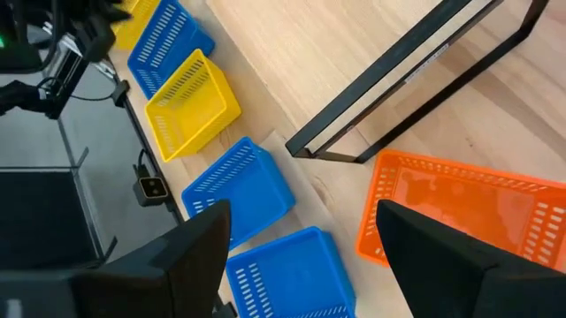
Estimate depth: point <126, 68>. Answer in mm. 620 mm, roughly.
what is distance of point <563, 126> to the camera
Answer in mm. 262 mm or so.
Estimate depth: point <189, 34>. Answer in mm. Depth: 501 mm.
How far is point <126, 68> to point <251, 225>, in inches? I get 18.1 in.
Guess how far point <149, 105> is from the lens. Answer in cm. About 49.0 cm.
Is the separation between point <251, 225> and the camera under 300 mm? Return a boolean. False
